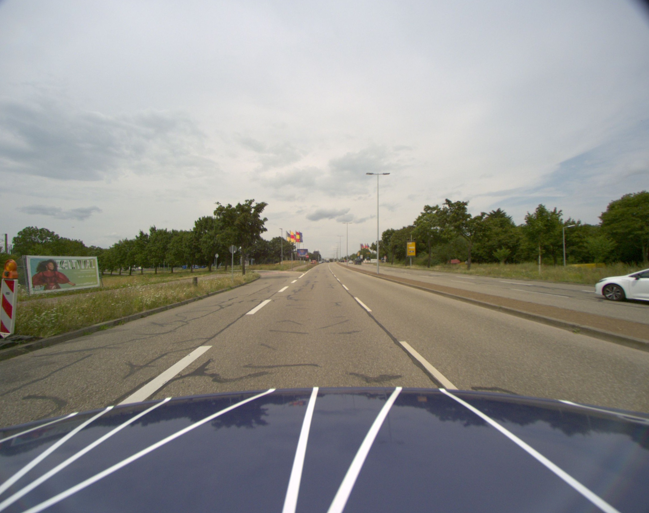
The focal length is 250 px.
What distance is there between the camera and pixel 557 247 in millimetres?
42937

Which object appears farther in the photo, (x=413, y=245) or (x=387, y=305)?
(x=413, y=245)

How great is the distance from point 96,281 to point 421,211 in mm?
43503

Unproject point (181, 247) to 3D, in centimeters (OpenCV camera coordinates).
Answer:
(-3410, -217, 5751)

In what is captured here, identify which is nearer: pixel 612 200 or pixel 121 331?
pixel 121 331

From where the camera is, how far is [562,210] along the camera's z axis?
141 feet

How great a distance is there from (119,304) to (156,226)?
83.8m

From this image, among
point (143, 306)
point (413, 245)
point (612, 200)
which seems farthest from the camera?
point (413, 245)

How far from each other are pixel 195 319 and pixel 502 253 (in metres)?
44.8

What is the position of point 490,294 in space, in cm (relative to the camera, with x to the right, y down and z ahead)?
(741, 170, 1122)

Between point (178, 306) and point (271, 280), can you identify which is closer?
point (178, 306)

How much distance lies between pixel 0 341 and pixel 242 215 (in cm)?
1930

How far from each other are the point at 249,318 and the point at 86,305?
490cm

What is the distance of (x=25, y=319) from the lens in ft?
17.6

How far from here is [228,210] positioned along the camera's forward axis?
23330 mm

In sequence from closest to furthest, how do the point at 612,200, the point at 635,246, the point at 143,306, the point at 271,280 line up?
1. the point at 143,306
2. the point at 271,280
3. the point at 635,246
4. the point at 612,200

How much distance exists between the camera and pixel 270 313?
8.13 meters

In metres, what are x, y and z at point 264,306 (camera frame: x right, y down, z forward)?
(-2.37, 1.97, 9.48)

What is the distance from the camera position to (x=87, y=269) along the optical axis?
1305cm

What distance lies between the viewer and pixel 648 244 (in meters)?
34.8

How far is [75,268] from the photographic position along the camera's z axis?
12.4 m

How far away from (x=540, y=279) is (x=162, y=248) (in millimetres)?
74858

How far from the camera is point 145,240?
73370 millimetres
